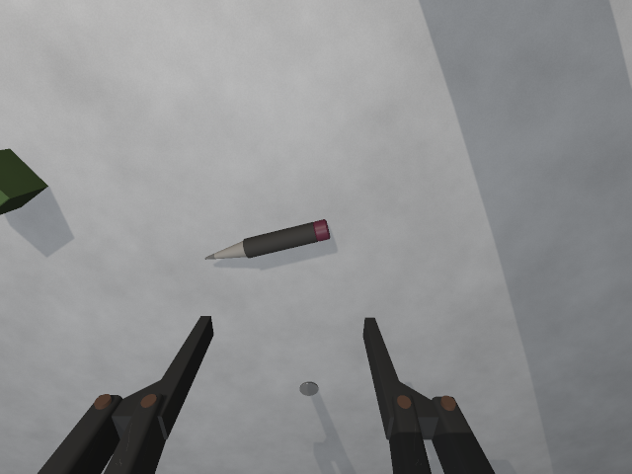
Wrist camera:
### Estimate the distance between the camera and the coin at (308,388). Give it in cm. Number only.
30.2

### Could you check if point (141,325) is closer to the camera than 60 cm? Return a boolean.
True

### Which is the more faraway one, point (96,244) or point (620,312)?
point (620,312)

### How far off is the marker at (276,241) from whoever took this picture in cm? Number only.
21.5

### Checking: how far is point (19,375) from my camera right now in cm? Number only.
29.0

